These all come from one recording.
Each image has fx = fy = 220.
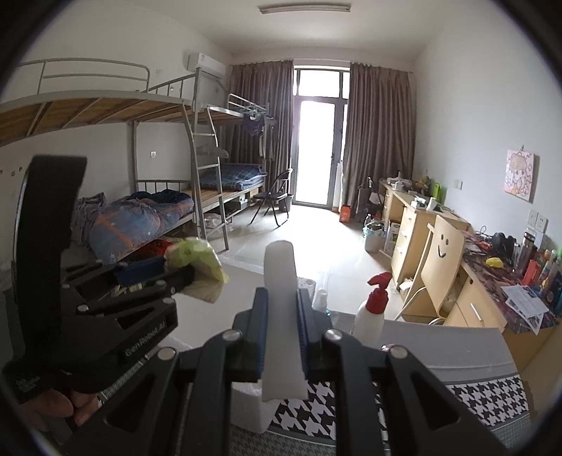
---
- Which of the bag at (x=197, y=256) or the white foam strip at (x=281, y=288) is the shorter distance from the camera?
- The white foam strip is in front.
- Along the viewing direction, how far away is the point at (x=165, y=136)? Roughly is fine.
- 2.4 meters, roughly.
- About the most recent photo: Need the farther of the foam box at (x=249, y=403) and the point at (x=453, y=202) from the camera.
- The point at (x=453, y=202) is more distant.
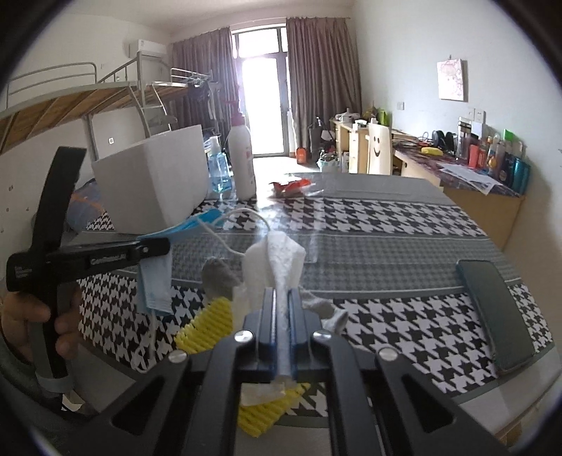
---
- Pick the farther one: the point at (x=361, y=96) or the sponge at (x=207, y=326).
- Farther: the point at (x=361, y=96)
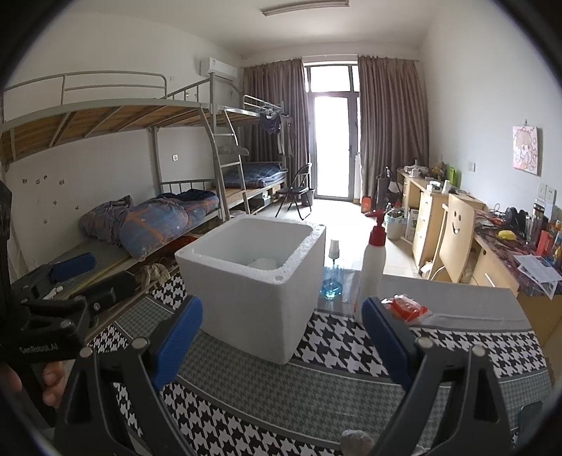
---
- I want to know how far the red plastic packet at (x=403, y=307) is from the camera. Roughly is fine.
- Somewhere near 0.3 meters.
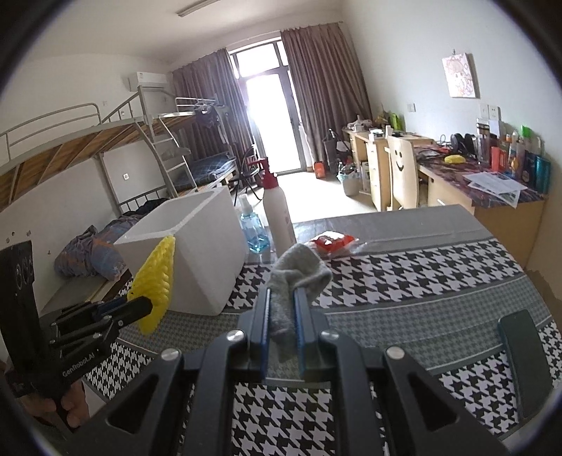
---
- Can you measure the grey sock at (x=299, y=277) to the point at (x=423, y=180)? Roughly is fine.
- The distance is about 1.0 meters.
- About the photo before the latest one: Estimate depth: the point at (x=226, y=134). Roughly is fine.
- Looks like 1.8 meters.
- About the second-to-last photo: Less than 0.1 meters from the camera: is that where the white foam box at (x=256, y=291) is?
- No.
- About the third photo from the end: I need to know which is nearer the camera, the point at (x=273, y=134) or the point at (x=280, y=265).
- The point at (x=280, y=265), it seems.
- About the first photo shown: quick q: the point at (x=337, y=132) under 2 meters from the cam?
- No.
